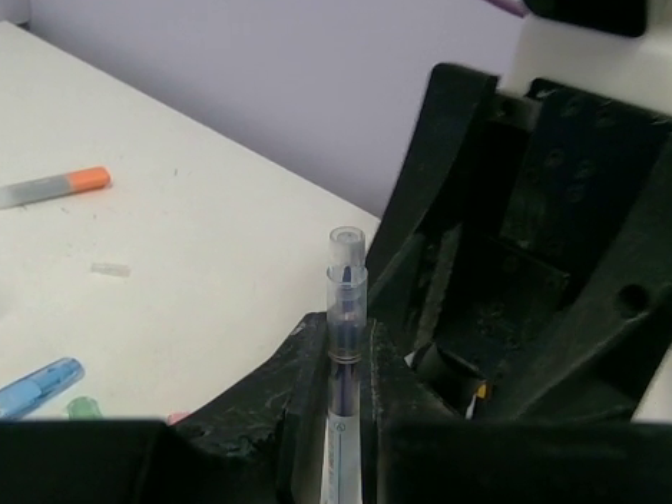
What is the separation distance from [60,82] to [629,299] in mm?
798

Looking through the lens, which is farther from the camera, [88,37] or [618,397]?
[88,37]

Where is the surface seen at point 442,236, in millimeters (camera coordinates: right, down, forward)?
(34, -5, 177)

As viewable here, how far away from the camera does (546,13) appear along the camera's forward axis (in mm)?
158

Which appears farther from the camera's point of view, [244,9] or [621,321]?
[244,9]

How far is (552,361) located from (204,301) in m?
0.469

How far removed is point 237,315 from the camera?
565mm

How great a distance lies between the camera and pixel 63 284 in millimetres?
526

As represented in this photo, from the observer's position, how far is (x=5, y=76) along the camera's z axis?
2.402ft

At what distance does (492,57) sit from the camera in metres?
0.658

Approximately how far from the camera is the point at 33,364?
1.505ft

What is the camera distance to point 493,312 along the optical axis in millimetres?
185

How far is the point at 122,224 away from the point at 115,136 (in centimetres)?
16.4

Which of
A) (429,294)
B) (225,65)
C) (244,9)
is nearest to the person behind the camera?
(429,294)

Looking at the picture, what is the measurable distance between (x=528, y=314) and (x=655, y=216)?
0.181 feet

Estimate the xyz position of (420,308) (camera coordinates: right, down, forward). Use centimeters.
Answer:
(2.8, 1.9, 18.5)

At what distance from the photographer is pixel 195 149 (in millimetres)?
753

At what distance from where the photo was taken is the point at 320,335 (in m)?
0.126

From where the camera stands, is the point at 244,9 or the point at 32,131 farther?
the point at 244,9

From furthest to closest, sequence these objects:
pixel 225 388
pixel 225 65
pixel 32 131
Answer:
pixel 225 65
pixel 32 131
pixel 225 388

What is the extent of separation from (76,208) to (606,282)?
578 millimetres

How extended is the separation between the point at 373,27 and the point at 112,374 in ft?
1.610

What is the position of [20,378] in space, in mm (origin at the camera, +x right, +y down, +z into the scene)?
(-240, 97, 438)
